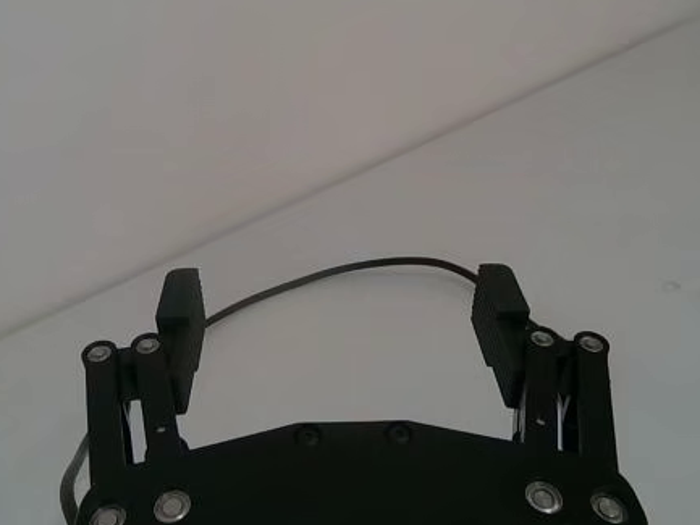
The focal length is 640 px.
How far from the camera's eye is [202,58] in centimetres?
42.9

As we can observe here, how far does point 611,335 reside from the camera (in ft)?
1.060

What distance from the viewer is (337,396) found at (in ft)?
0.998

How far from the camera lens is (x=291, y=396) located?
1.009 feet

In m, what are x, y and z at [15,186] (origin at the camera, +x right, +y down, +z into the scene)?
(-0.213, -0.048, 0.393)

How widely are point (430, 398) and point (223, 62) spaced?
0.278 metres

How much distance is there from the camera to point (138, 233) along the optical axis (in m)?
0.451

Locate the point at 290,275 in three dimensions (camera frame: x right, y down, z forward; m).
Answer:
(-0.037, 0.008, 0.398)

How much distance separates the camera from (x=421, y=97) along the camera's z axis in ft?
1.805

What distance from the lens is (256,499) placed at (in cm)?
10.2

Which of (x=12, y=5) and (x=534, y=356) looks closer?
(x=534, y=356)

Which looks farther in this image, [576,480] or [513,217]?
[513,217]

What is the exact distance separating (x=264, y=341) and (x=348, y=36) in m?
0.264

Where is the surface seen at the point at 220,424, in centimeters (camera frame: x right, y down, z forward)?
(-6.0, 7.5, 29.8)

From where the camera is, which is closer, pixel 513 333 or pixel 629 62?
pixel 513 333

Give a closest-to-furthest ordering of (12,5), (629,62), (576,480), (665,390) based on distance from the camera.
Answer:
(576,480)
(665,390)
(12,5)
(629,62)

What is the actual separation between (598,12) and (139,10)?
0.468m

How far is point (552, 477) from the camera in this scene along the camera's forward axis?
0.108 metres

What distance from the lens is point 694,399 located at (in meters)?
0.286

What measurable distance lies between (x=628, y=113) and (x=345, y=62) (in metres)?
0.251

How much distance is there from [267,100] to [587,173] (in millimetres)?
241

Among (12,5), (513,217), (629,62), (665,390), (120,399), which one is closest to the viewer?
(120,399)
